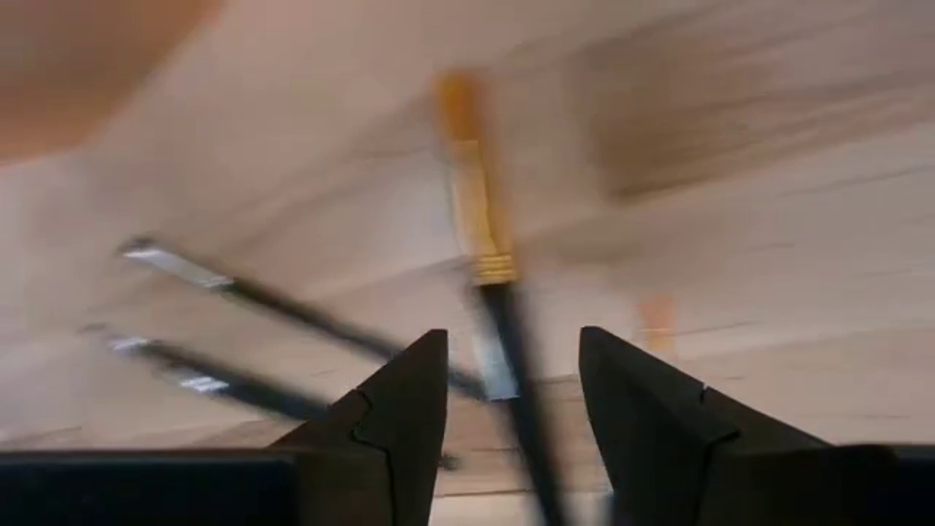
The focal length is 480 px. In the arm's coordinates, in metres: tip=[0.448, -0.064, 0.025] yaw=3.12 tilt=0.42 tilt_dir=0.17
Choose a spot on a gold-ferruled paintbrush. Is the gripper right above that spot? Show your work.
Gold-ferruled paintbrush: at (478, 219)
Spot straight below the gripper: (555, 290)
Error right in the image ≈ -0.021 m
Error up in the image ≈ 0.020 m
Image right, in the arm's axes = (cos(yaw), sin(yaw)) = (cos(3.12), sin(3.12)) = (-1.000, 0.022)
Image up, in the arm's axes = (-sin(yaw), cos(yaw)) = (-0.022, -1.000)
Move = error right × image right + error up × image up = -0.021 × (-1.000, 0.022) + 0.020 × (-0.022, -1.000) = (0.021, -0.020) m
Target = tip + move = (0.448, -0.064) + (0.021, -0.020) = (0.469, -0.084) m
Distance to move = √(0.021² + (-0.020)²) = 0.029 m
Lined up (within 0.02 m)? 0.029 ≥ 0.02, so no
